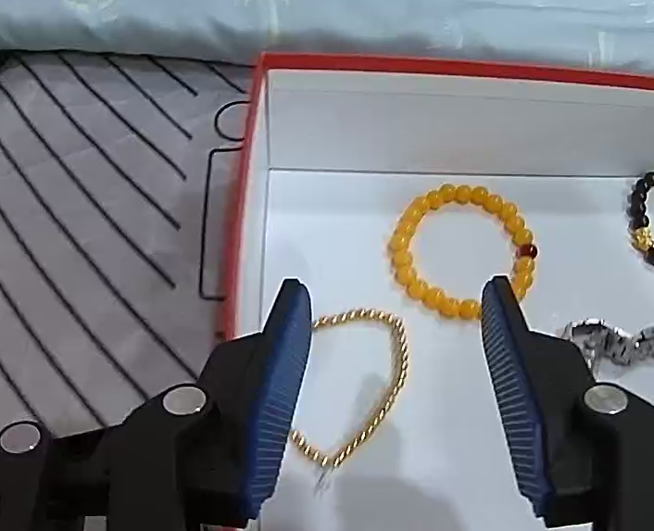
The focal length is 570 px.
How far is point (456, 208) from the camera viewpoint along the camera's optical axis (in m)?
0.245

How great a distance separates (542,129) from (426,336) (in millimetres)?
104

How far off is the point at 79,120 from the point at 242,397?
21.9 cm

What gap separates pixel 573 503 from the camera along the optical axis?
0.069 metres

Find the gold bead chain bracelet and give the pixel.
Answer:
(359, 399)

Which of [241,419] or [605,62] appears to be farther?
[605,62]

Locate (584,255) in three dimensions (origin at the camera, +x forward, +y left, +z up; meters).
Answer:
(0.235, -0.113, 0.001)

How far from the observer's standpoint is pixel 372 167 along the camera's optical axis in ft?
0.817

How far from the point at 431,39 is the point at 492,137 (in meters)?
0.060

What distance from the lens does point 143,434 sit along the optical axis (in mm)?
77

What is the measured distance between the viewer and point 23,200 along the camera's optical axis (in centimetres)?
23.1

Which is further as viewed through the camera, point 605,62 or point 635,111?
point 605,62

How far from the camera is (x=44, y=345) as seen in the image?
0.199m

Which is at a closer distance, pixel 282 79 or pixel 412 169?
pixel 282 79

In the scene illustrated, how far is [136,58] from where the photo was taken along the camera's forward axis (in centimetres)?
27.9

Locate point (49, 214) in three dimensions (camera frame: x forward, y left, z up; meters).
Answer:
(0.229, 0.122, 0.017)

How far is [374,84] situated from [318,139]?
0.122 ft

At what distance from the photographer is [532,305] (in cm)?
22.2
